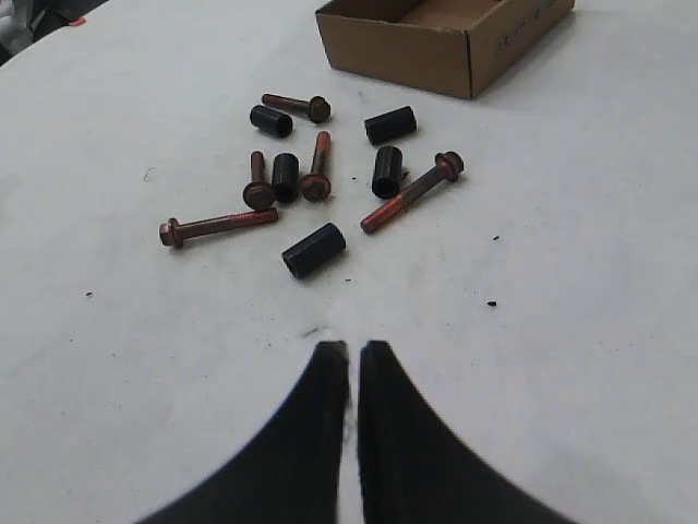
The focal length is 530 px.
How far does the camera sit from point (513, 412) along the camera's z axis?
0.748ft

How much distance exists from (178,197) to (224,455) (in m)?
0.208

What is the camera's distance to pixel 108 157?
0.452 meters

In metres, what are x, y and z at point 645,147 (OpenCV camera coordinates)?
(0.175, -0.055, 0.325)

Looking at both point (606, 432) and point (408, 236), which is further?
point (408, 236)

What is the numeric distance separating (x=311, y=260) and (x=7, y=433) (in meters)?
0.179

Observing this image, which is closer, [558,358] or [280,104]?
[558,358]

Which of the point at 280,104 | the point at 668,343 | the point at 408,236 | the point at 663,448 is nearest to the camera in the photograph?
the point at 663,448

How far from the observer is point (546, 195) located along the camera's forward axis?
314 millimetres

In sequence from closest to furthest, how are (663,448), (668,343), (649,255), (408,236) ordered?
1. (663,448)
2. (668,343)
3. (649,255)
4. (408,236)

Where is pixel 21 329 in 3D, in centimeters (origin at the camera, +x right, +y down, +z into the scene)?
(-20.3, 5.5, 32.8)

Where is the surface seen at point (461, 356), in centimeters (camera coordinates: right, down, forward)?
(5.0, 5.5, 25.1)

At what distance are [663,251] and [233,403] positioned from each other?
0.737 ft

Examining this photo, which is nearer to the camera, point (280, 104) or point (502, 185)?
point (502, 185)

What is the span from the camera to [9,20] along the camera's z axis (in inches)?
61.62

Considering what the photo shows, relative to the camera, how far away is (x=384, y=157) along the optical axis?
13.58 inches

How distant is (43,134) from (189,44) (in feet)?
0.594

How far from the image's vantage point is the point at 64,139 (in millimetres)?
493

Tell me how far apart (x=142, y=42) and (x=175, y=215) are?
1.142 feet

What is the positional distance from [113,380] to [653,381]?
0.260m

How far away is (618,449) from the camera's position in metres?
0.209

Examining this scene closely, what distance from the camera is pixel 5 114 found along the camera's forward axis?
56.3cm

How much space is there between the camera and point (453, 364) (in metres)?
0.250
